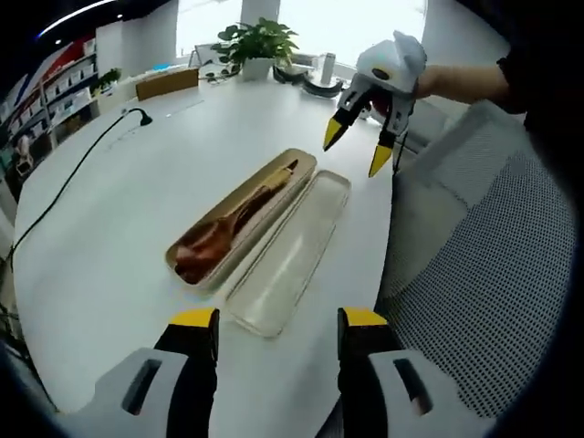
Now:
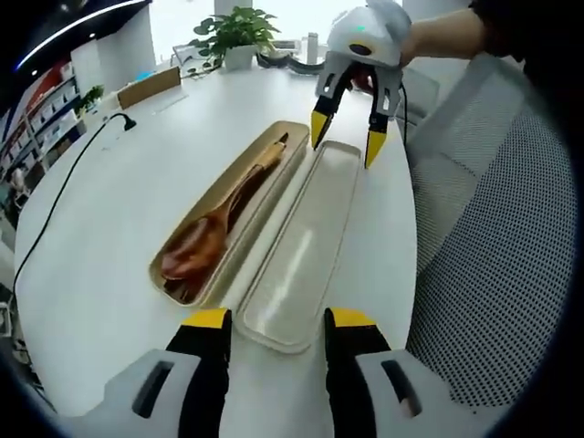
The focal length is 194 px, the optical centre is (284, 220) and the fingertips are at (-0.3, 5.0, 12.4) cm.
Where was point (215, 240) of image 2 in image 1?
[224, 240]
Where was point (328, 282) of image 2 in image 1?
[307, 283]
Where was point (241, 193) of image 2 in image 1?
[248, 207]
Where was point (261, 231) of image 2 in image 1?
[260, 239]
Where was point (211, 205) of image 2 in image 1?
[223, 213]
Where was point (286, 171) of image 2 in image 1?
[289, 193]
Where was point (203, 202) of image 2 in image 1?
[217, 209]
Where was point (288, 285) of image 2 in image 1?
[275, 281]
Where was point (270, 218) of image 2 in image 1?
[268, 230]
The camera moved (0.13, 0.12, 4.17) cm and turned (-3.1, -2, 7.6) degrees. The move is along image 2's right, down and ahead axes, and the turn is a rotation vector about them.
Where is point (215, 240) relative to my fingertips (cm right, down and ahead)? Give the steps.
Same point in image 1: (224, 240)
Lens distortion: small
With the camera's turn undone = (224, 240) rotated by (3.1, 2, -7.6) degrees = (234, 237)
Parallax in x = 234 - 215 = 19 px
Pixels from centre = 234 - 284 = -50 px
Depth = (focal length * move right - pixels from centre * move ahead) / parallax = (194 * 0.13 - (-50) * 4.17) / 19 = (25.22 - (-208.5)) / 19 = 233.72 / 19 = 12.3 cm
Right of the camera ~ -4.6 cm
Down from the camera ~ 1.3 cm
Offset = (right, down, depth) - fingertips = (-4.6, 1.3, 12.3) - (-0.3, 5.0, 12.4) = (-4.3, -3.7, -0.1) cm
Would the fingertips close on that exact spot? no
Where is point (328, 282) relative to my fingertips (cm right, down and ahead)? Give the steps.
Same point in image 1: (307, 283)
Lens distortion: small
With the camera's turn undone = (307, 283) rotated by (3.1, 2, -7.6) degrees = (321, 268)
Parallax in y = 268 - 282 = -14 px
Pixels from centre = 268 - 220 = 48 px
Depth = (focal length * move down - pixels from centre * move ahead) / parallax = (194 * 0.12 - 48 * 4.17) / (-14) = (23.28 - 200.16) / (-14) = -176.88 / (-14) = 12.6 cm
Right of the camera ~ 3.0 cm
Down from the camera ~ 4.2 cm
Offset = (right, down, depth) - fingertips = (3.0, 4.2, 12.6) - (-0.3, 5.0, 12.4) = (3.3, -0.8, 0.2) cm
Would the fingertips close on that exact spot? maybe
